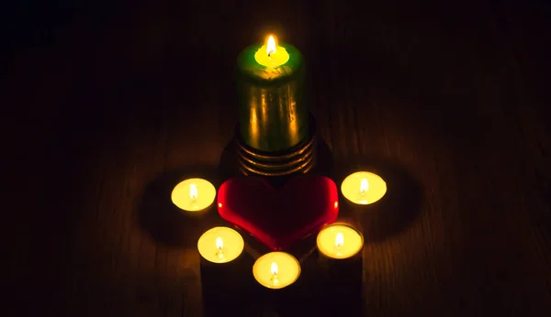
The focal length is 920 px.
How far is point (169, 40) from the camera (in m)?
0.997
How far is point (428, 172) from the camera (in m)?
0.831
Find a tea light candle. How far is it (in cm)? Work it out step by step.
Pixel: (364, 188)
Endpoints: (341, 188), (386, 188)
Size in pixels = 386 - 341 = 45 px
Actual size ≈ 3.9 cm
Depth = focal length * actual size / size in pixels = 920 * 3.9 / 45 = 79.7 cm
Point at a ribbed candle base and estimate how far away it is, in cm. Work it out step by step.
Pixel: (278, 158)
Endpoints: (239, 163), (315, 152)
Size in pixels = sqrt((315 - 239)^2 + (163 - 152)^2) = 77 px
Actual size ≈ 6.6 cm
Depth = focal length * actual size / size in pixels = 920 * 6.6 / 77 = 78.9 cm
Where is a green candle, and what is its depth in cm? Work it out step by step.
Pixel: (272, 96)
Endpoints: (269, 37), (275, 151)
Size in pixels = sqrt((275 - 269)^2 + (151 - 37)^2) = 114 px
Actual size ≈ 9.4 cm
Depth = focal length * actual size / size in pixels = 920 * 9.4 / 114 = 75.9 cm
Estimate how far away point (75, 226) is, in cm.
79.7
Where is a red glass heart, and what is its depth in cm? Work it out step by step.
Pixel: (279, 208)
Endpoints: (218, 208), (338, 207)
Size in pixels = sqrt((338 - 218)^2 + (208 - 207)^2) = 120 px
Actual size ≈ 9.9 cm
Depth = focal length * actual size / size in pixels = 920 * 9.9 / 120 = 75.9 cm
